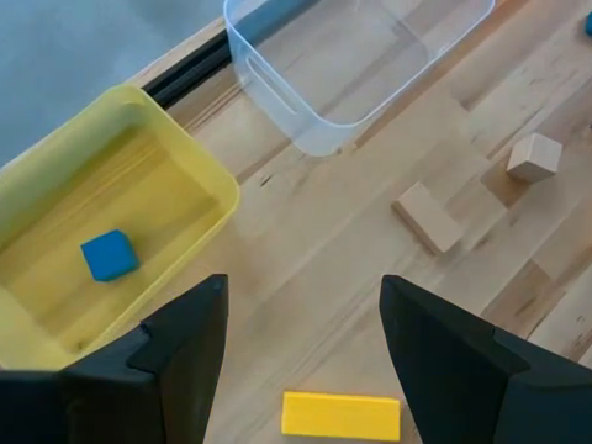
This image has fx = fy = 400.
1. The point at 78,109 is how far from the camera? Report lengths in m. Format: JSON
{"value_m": 1.175}
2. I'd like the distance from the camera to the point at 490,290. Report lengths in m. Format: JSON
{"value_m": 0.360}
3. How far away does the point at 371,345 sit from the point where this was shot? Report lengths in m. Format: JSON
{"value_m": 0.332}
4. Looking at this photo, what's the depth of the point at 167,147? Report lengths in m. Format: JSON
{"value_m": 0.337}
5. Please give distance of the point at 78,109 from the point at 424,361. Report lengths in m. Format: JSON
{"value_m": 1.342}
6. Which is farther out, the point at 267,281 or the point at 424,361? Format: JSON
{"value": "point at 267,281"}
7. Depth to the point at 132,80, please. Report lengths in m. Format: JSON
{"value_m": 0.352}
